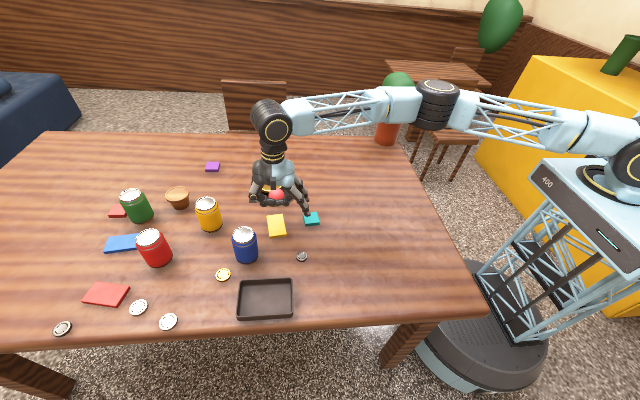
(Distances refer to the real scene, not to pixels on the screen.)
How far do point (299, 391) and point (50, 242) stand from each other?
3.628 feet

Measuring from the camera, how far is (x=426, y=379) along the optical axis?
4.266 feet

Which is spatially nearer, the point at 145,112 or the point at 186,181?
the point at 186,181

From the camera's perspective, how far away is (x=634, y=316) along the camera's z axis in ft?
5.320

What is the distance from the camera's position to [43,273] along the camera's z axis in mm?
720

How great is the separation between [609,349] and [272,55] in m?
3.578

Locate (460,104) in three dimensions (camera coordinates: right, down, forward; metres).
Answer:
(0.371, -0.252, 0.715)

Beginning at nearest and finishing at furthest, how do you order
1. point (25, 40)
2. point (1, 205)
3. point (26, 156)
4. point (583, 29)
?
point (1, 205)
point (26, 156)
point (583, 29)
point (25, 40)

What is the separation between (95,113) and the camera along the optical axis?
2736mm

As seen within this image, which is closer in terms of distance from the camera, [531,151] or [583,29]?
[531,151]

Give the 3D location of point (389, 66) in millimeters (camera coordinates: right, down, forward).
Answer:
(608, -1168, 2369)

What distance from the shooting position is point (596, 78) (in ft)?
5.760

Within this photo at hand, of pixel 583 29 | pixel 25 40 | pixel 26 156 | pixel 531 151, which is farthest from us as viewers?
pixel 25 40

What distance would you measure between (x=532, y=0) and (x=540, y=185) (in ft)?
11.491

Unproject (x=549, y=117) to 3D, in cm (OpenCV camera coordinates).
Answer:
(55.3, -19.9, 65.3)

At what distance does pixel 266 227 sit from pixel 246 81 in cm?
117.0

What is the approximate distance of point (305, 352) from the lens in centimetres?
134.1

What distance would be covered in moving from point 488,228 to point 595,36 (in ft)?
6.860

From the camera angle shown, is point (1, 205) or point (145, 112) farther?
point (145, 112)

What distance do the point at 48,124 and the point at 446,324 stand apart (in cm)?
324.0

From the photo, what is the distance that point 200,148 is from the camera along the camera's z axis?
3.824ft

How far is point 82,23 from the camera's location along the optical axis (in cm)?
266.5

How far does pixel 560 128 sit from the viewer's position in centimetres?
65.6
